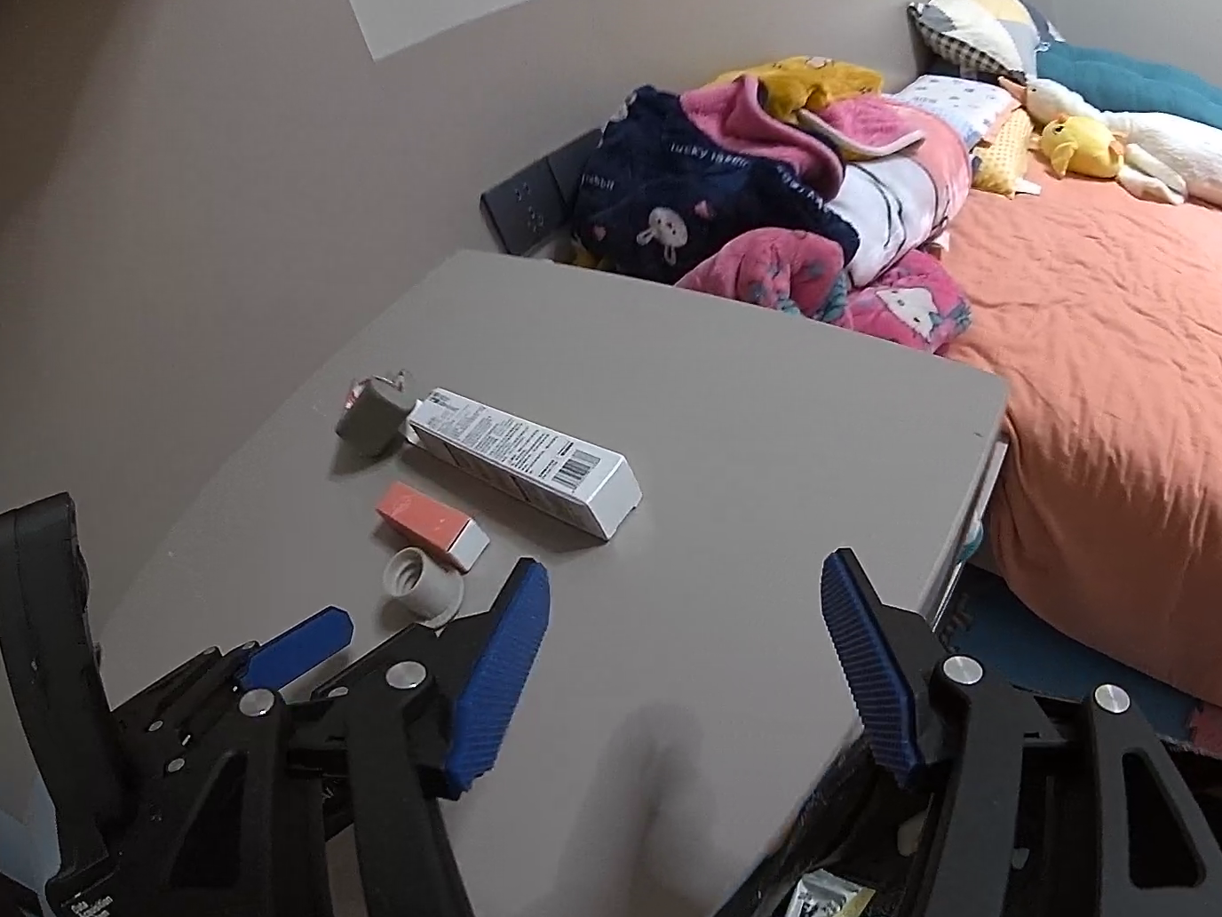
camera to the long white printed box at <585, 485> distance pls
Give it in cm. Digits only.
21.1

Please work out how wide the long white printed box at <585, 485> is. Give it in cm. Digits only.
3.4

What's the distance to the orange sheet at <1153, 425> from the camera position (cm)? Digits only.
48.5

Distance from the orange sheet at <1153, 425> to the long white printed box at <585, 485> (cm)? Digits only.
67.2

